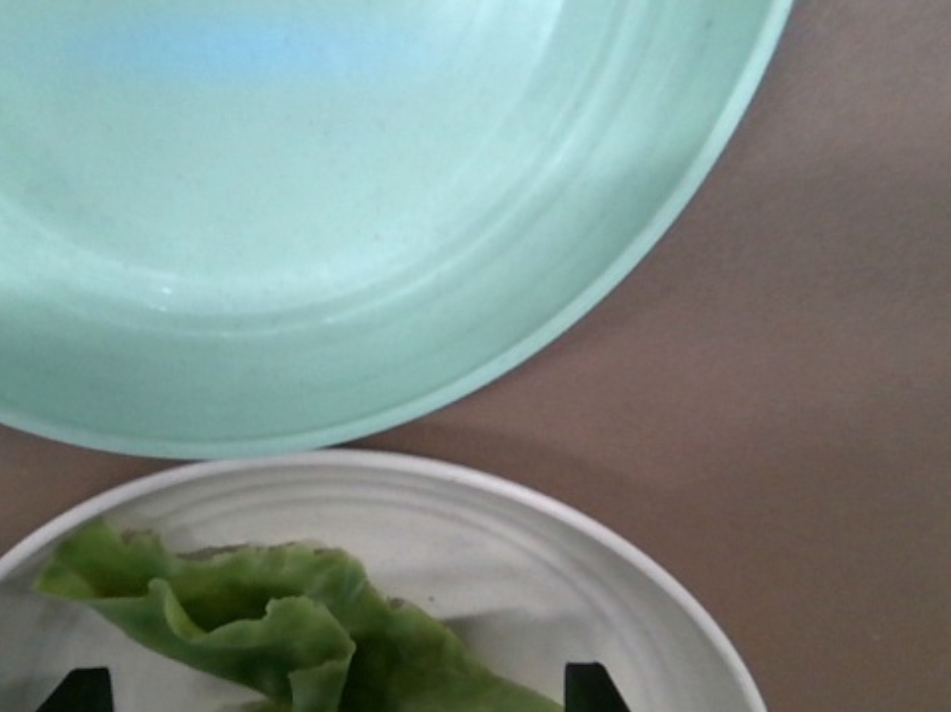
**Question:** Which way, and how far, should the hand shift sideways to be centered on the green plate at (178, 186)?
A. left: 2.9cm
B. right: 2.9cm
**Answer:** A.

